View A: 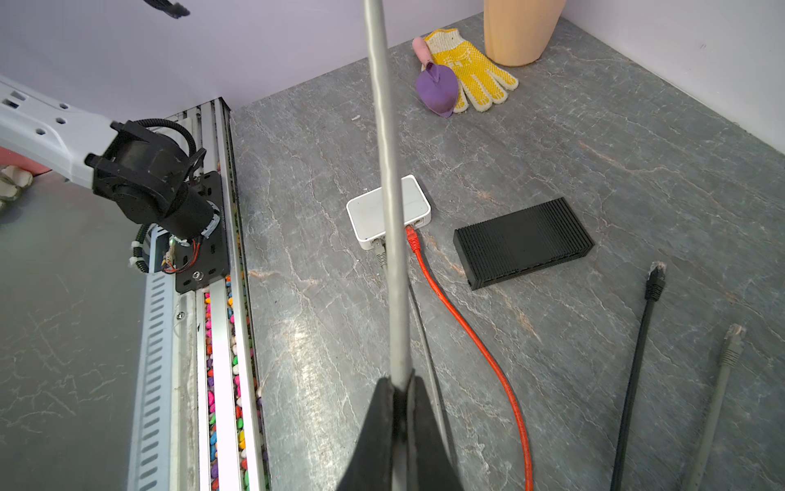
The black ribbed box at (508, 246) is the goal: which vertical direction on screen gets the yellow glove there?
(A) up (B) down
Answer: (B)
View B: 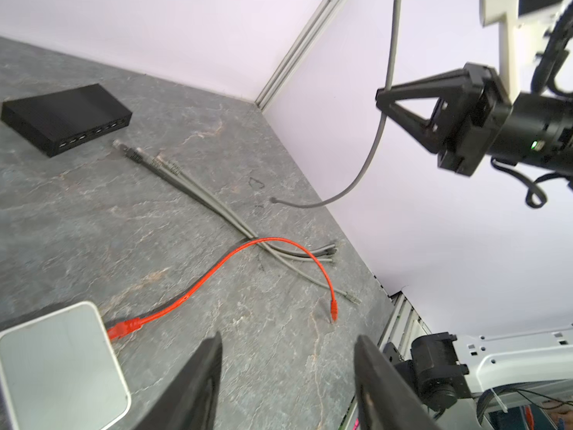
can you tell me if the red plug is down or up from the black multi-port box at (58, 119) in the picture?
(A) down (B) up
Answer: (A)
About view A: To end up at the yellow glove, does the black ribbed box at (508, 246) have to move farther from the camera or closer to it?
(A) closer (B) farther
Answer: (B)
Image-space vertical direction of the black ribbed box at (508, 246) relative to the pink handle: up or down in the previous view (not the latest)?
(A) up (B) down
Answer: (B)
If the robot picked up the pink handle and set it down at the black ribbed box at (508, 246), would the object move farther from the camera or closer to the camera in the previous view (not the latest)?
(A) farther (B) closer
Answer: (B)
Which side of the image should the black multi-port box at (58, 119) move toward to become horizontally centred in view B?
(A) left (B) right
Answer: (B)
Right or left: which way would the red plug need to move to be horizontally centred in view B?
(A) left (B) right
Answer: (B)
